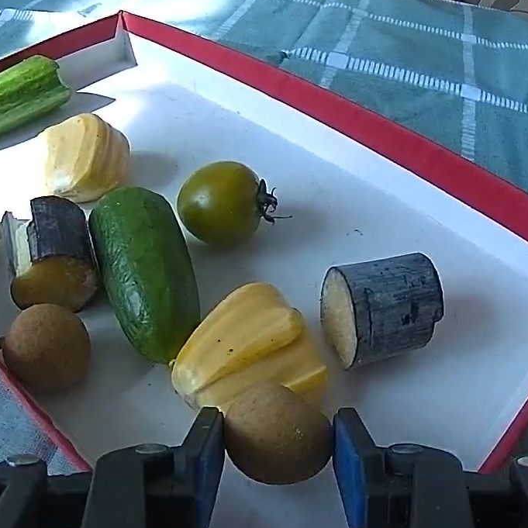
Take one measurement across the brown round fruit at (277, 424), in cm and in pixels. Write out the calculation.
True span ≈ 2.5 cm
Opposite edges: (277, 383), (277, 484)
Apparent span = 484 − 383 = 101 px
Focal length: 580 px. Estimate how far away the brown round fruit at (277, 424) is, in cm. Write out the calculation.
Depth = focal length × true span / apparent span = 580 × 2.5 / 101 = 14.4 cm
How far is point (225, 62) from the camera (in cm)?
30.2
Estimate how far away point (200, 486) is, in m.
0.095
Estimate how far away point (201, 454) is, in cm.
10.3
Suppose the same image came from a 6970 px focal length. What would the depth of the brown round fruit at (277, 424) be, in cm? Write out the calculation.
Depth = focal length × true span / apparent span = 6970 × 2.5 / 101 = 172.5 cm
